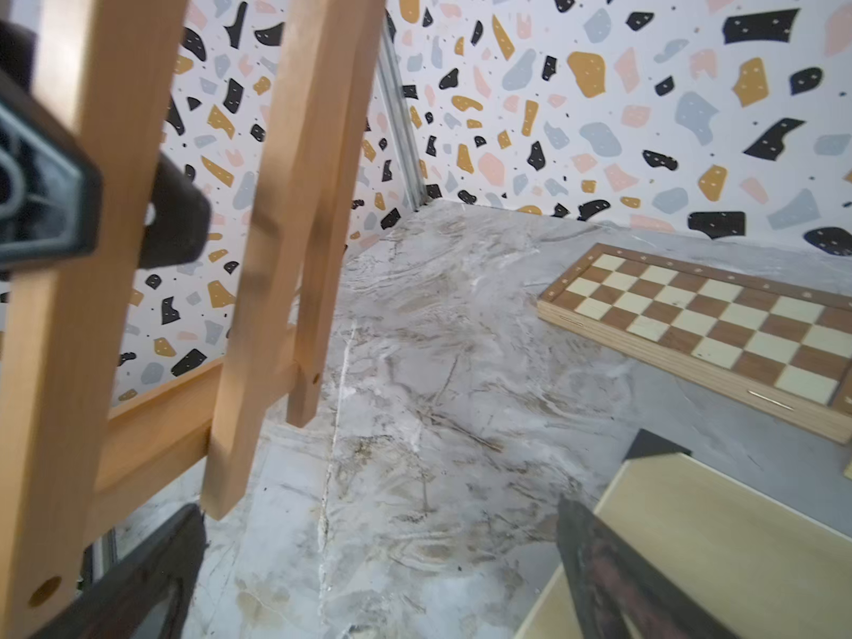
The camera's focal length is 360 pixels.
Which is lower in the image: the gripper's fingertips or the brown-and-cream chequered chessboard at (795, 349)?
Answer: the gripper's fingertips
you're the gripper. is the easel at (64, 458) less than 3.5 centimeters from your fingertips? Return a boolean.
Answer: false
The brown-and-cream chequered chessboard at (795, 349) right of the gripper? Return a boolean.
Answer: true
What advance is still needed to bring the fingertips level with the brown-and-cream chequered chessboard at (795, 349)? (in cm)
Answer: 17.8 centimeters
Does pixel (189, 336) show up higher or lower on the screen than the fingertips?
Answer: higher
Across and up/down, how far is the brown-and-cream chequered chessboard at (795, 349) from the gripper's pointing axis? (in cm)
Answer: 32.0 centimeters right / 5.7 centimeters down
